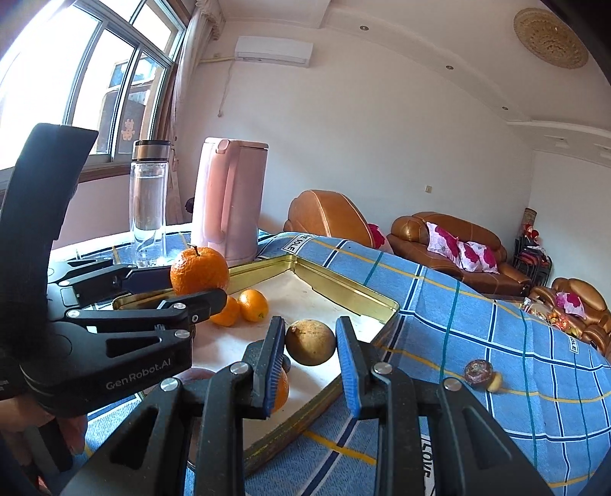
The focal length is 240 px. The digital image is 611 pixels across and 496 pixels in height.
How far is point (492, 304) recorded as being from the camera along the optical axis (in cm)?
30.1

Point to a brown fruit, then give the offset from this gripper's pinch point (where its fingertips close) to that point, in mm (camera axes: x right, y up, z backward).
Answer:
[310,342], offset (0, -3, 19)

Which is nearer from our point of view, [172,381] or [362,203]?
[172,381]

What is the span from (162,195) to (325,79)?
252.4cm

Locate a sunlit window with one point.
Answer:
(96, 88)

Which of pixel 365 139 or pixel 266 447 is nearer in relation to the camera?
pixel 266 447

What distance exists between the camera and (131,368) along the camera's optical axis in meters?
0.063

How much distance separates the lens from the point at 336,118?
2153mm

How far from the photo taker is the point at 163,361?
79 millimetres

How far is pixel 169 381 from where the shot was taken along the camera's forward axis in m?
0.063

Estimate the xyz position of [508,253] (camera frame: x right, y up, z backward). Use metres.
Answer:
(3.449, 0.156, -2.947)

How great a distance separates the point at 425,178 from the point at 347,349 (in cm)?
299.2

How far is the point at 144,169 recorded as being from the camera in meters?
0.265

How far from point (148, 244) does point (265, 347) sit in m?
0.328

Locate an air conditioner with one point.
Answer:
(273, 50)

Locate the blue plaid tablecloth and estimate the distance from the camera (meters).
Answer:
(477,328), 0.284 meters

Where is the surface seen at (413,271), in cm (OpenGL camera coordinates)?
(18.6, -1.6, -38.5)

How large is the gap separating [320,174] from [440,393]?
252.5 centimetres

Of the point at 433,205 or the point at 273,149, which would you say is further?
the point at 433,205

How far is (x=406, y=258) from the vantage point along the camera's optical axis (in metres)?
2.156

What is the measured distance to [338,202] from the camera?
1.408 meters
